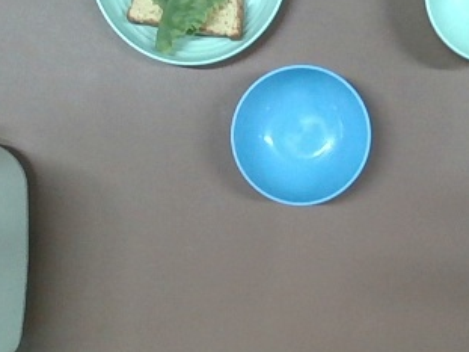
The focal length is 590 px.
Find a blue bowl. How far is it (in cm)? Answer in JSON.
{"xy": [302, 124], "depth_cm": 60.9}
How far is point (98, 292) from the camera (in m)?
0.65
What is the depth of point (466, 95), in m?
0.61
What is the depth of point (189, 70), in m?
0.61
